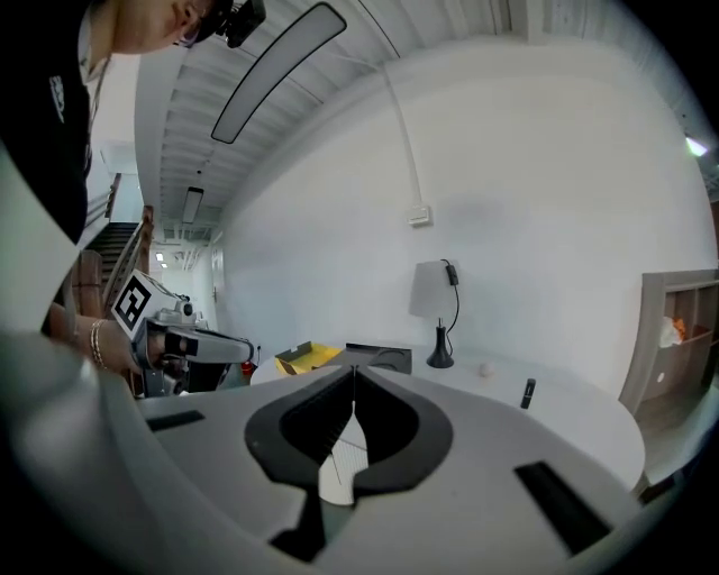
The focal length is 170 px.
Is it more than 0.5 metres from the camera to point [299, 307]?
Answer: Yes
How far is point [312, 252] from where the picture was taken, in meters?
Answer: 1.10 metres
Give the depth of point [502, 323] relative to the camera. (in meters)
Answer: 0.52 metres
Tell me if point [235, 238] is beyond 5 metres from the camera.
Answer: No
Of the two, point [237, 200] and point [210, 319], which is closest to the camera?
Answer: Point [237, 200]
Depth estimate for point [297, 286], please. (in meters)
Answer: 1.21 metres
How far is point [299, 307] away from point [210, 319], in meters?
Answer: 3.99 metres
